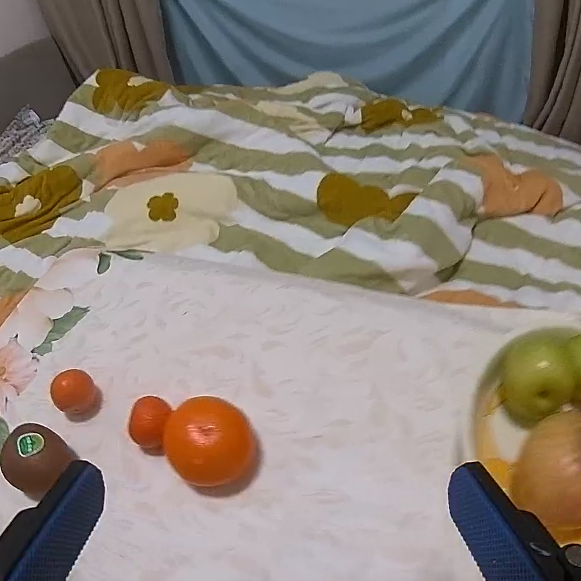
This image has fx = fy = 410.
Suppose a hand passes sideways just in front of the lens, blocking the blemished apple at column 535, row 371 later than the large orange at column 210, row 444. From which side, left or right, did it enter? left
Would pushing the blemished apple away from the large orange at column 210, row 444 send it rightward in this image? yes
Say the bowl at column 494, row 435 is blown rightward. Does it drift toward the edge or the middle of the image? the edge
